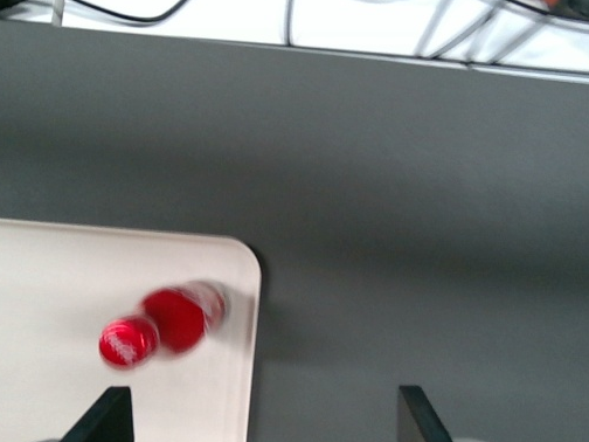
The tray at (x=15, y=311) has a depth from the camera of 43 cm.
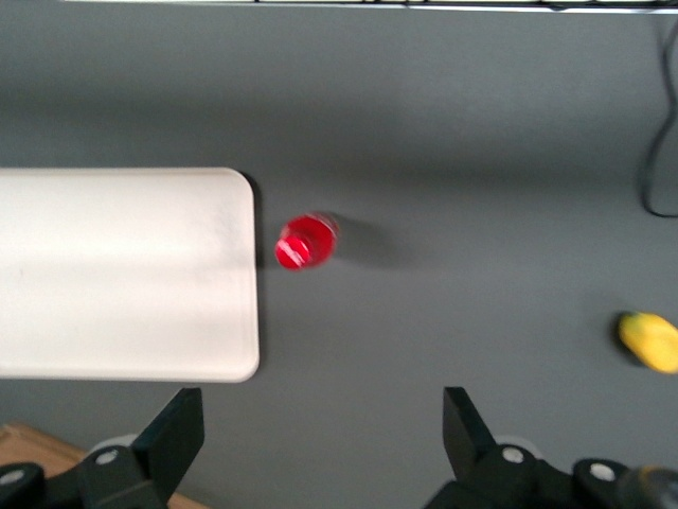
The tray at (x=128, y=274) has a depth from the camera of 50 cm.
